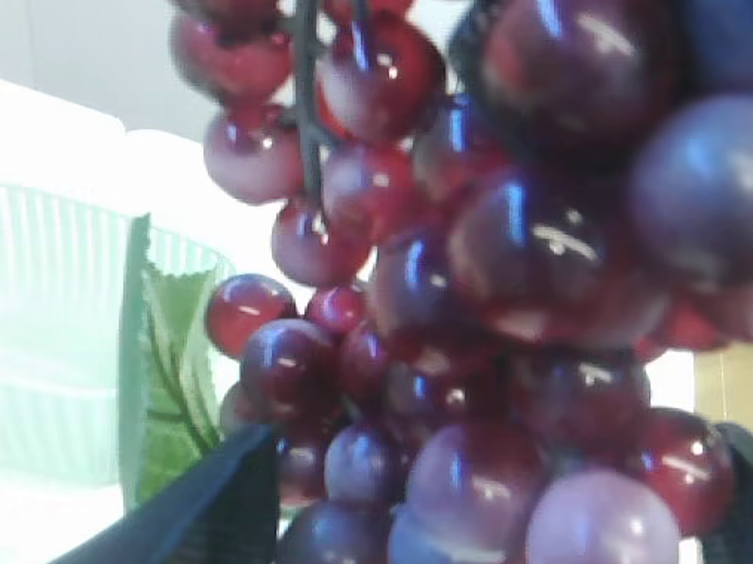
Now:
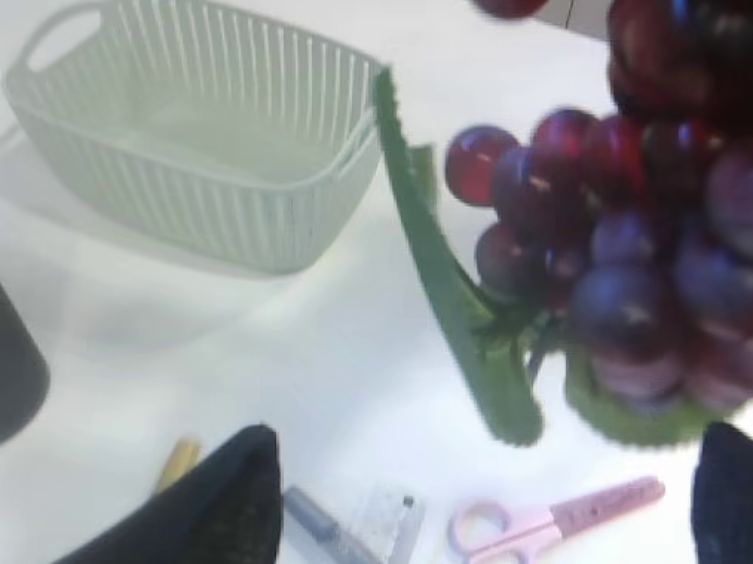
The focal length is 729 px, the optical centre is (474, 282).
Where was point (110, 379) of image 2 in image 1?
out of view
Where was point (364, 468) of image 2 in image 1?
out of view
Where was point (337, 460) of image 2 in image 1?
out of view
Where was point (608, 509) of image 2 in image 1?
out of view
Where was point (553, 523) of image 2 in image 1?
out of view
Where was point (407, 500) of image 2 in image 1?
out of view
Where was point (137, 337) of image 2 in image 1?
out of view
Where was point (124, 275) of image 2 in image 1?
out of view
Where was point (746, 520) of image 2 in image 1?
on the gripper
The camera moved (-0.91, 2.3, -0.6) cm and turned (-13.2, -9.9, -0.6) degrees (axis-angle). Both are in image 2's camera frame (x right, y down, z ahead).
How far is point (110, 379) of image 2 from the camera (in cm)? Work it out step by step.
In image 1: out of view, so can't triangulate
Depth by eye ≈ 41.6 cm
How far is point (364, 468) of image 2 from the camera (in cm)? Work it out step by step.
In image 1: out of view, so can't triangulate
Depth by eye ≈ 40.0 cm
